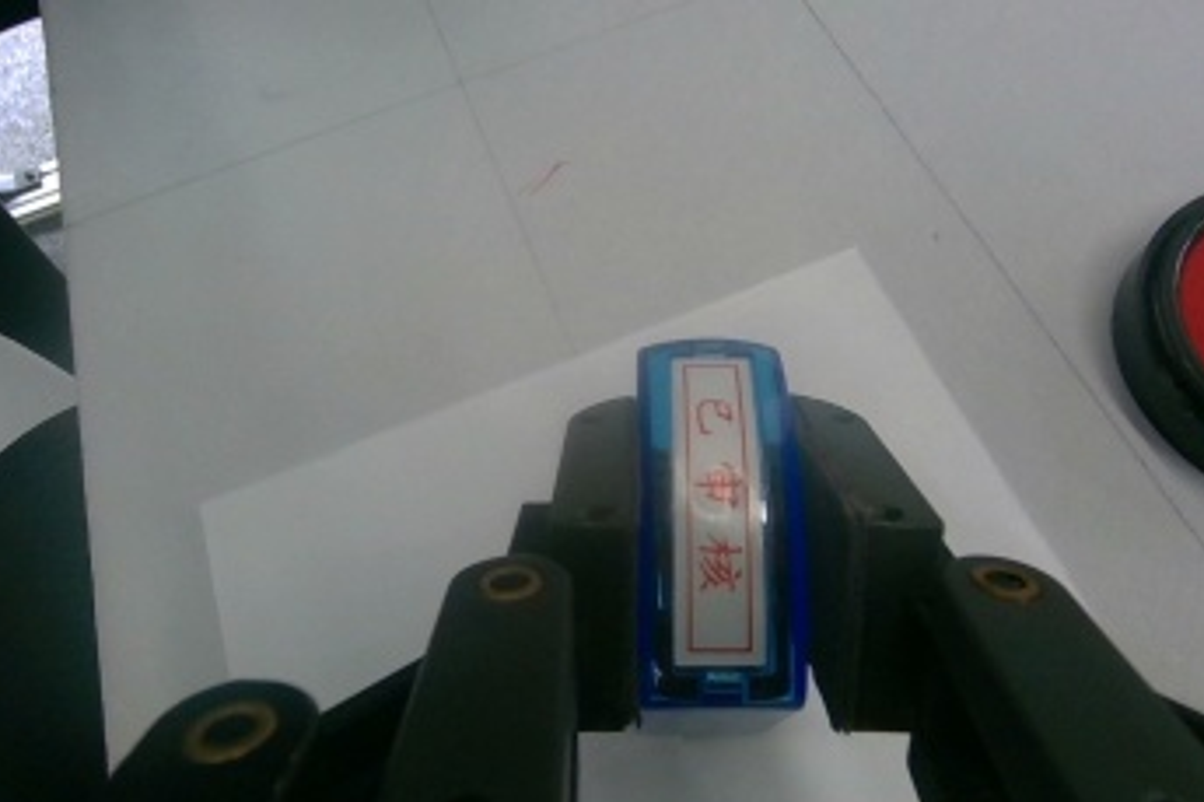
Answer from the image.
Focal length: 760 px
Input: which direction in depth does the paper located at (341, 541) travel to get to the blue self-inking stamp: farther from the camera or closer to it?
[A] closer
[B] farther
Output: A
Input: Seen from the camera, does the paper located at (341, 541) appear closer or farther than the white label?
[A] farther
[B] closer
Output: A
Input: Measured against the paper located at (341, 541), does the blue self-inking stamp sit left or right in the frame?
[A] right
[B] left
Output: A
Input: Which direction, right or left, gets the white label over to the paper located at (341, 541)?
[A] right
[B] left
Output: B
